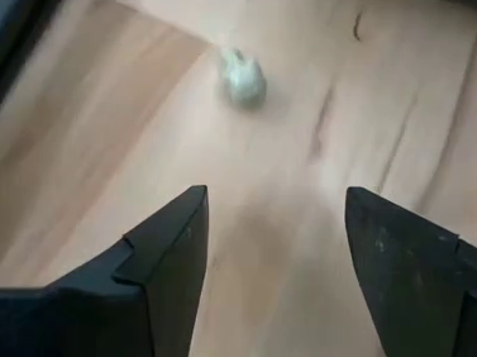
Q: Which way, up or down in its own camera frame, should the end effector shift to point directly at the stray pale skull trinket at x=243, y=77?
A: up
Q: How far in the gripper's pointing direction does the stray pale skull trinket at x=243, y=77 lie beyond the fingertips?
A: 0.027 m
